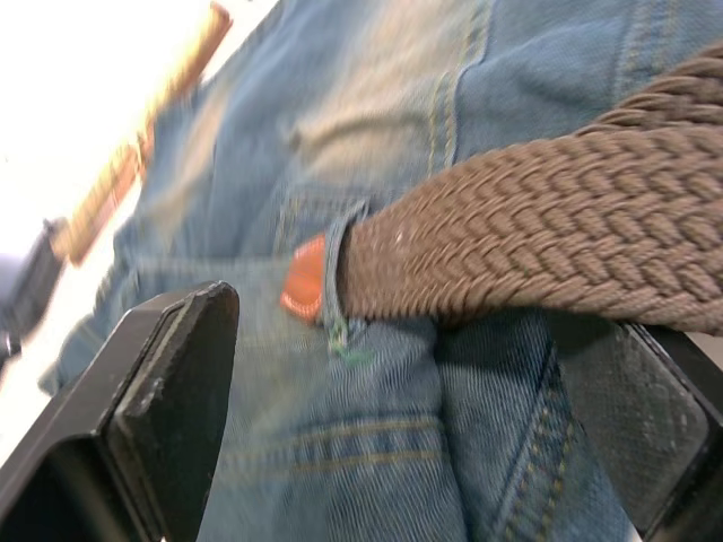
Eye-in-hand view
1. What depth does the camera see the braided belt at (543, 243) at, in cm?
7.4 centimeters
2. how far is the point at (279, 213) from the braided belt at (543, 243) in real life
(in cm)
17.4 centimeters
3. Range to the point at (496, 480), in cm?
9.9 centimeters
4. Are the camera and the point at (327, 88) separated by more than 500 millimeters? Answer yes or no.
no
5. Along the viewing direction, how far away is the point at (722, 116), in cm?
6.8 centimeters
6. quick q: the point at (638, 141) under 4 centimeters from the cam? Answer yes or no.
no
